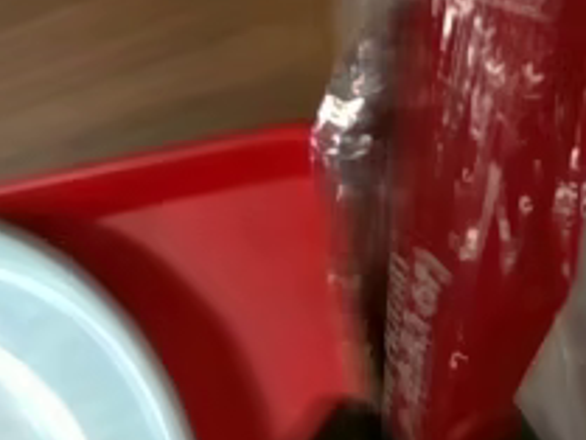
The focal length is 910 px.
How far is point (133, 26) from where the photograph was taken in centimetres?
28.0

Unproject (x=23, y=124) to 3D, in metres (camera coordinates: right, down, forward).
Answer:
(-0.081, -0.030, 0.292)

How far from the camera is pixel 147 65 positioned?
27.8 centimetres

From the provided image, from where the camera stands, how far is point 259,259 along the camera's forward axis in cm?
26.4

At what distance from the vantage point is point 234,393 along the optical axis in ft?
0.875

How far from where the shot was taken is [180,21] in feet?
0.899

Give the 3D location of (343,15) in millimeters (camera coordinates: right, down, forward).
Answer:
(15, -59, 257)

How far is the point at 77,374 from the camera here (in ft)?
0.894

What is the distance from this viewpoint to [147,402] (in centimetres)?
25.3

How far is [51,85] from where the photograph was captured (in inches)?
11.38

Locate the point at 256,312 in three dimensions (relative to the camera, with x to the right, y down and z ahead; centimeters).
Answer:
(-0.9, 2.5, 26.4)

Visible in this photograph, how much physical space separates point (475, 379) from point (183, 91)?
0.683ft

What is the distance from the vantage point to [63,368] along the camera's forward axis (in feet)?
0.902
